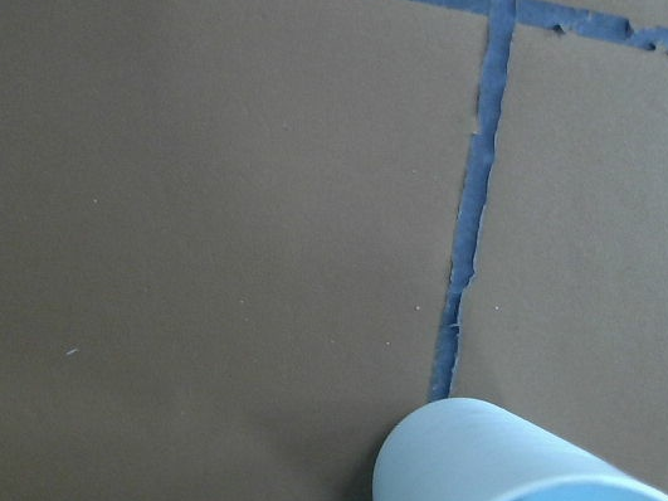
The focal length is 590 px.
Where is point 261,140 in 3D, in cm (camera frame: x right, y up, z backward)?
(-2.5, 3.7, -19.9)

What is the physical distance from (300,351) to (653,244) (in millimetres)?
133

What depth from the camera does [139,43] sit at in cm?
19.7

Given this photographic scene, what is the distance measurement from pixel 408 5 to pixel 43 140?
0.131m

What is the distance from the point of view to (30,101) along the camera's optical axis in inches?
7.61

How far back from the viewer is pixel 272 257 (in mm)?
199

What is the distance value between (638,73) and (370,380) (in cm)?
14.7

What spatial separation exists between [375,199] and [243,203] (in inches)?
1.78

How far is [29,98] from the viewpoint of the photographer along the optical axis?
0.193 metres

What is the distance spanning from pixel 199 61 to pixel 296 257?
7.4 centimetres

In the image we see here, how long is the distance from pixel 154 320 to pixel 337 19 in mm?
120

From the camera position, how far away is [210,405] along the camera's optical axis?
0.645ft

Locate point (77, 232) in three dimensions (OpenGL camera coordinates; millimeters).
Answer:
(-84, 6, -194)

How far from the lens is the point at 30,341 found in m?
0.192

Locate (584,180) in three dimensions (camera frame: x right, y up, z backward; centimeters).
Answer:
(9.0, 2.5, -20.9)

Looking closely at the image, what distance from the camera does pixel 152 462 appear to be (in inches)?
7.67

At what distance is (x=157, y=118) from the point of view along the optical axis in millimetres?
197

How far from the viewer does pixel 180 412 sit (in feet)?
0.642
